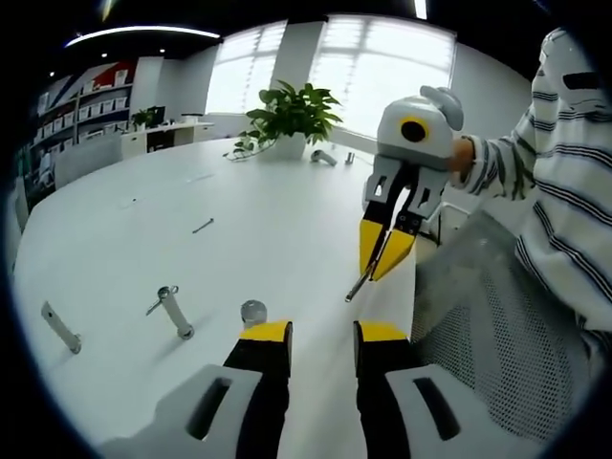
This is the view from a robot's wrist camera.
Query: Tell me the distance between point 223,350 and point 461,213. I need it in cm. Return JSON.
Result: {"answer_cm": 182.5}
Query: Ranking point 223,350 and point 461,213 by distance from the camera, which comes out farther? Return JSON.
Result: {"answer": "point 461,213"}
Query: Please tell me the depth of point 426,286 as seen from the camera. I need it in cm. Return JSON.
Result: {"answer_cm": 29.2}
Query: camera to point 164,334 longer than camera to point 371,108? Return JSON.
Result: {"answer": false}
Query: How far back from the lens is point 274,127 (cm)? Return JSON.
Result: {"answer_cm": 72.5}
Query: Give me the depth of point 414,315. I need it in cm. Return JSON.
Result: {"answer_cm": 26.9}
Query: What's the length of the vector from point 274,127 to point 371,108 (cm)? Return JSON.
Result: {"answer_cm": 188.5}
